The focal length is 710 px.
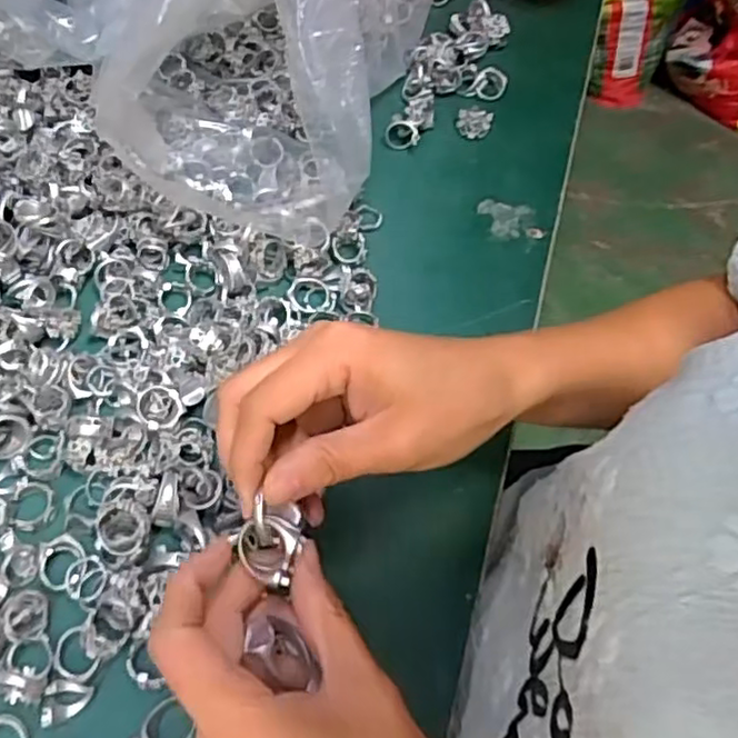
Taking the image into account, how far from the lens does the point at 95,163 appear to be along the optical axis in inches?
17.04

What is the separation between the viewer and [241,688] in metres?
0.23

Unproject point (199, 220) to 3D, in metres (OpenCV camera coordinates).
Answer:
(-0.111, -0.097, 0.438)

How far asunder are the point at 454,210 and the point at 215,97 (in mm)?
198

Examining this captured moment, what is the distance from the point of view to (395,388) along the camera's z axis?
0.27 m

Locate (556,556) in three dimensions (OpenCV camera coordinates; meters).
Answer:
(0.064, 0.063, 0.280)

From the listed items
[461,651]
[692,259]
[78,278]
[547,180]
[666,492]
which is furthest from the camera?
[692,259]

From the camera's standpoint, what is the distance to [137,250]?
0.43 metres

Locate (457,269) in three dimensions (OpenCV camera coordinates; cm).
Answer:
(5.5, -6.8, 46.7)

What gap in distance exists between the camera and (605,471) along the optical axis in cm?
24.9

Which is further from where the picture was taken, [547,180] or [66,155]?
[547,180]

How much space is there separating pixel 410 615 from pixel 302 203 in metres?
0.24

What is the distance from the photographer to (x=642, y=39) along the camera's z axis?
160.5 centimetres

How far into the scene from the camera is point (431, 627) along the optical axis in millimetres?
376

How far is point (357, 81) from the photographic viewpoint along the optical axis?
42.2cm

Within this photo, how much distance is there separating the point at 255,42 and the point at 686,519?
47.6 centimetres

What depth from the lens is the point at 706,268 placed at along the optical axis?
4.956 feet

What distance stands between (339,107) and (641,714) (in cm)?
33.8

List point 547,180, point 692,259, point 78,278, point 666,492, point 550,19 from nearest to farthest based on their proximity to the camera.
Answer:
point 666,492 → point 78,278 → point 547,180 → point 550,19 → point 692,259

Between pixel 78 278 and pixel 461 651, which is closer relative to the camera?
pixel 461 651

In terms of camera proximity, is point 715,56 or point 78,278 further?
point 715,56

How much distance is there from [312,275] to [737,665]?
1.025 ft

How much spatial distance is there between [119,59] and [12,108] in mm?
90
